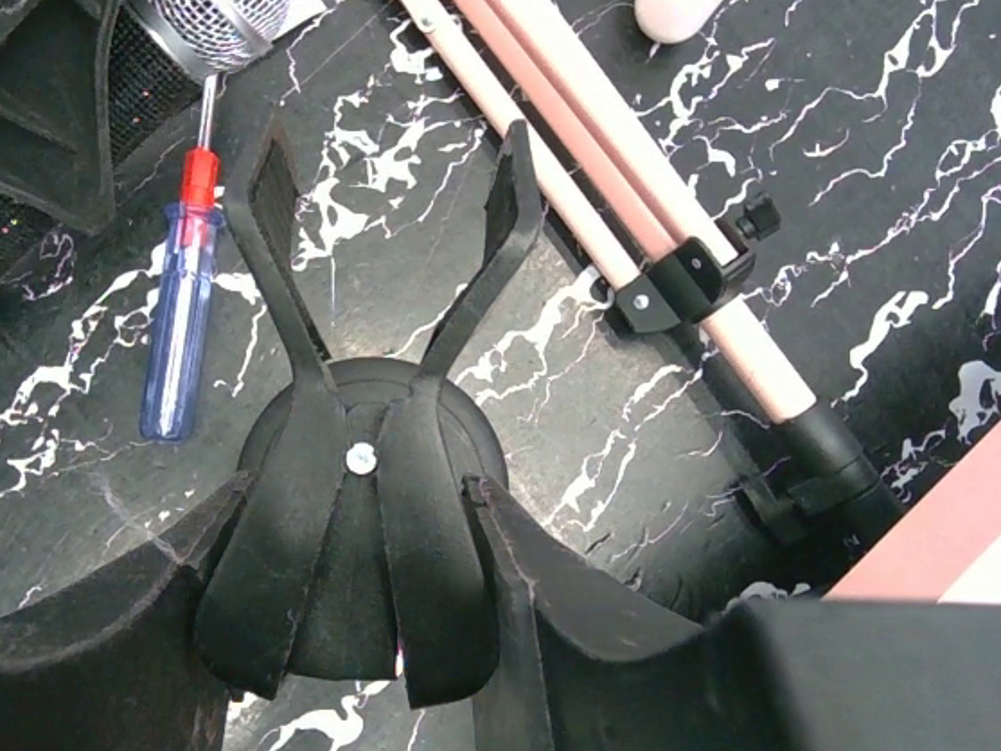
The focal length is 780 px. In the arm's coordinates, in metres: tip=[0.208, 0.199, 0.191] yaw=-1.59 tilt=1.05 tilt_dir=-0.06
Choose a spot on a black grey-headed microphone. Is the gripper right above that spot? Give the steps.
Black grey-headed microphone: pixel (207, 4)
Going straight down, the gripper lands at: (361, 490)
Offset right in the picture ~ -0.045 m
Offset up in the picture ~ 0.151 m
Picture right, in the arm's axes = (cos(yaw), sin(yaw)) = (cos(-1.59), sin(-1.59)) = (-0.019, -1.000)
Picture up, in the arm's axes = (-sin(yaw), cos(yaw)) = (1.000, -0.019)
Move = offset right * picture right + offset up * picture up = -0.045 * (-0.019, -1.000) + 0.151 * (1.000, -0.019) = (0.152, 0.042) m
Target = tip + move = (0.208, 0.199) + (0.152, 0.042) = (0.360, 0.241) m
Distance to move = sqrt(0.152**2 + 0.042**2) = 0.158 m
Lined up (within 0.02 m)? 0.158 >= 0.02, so no
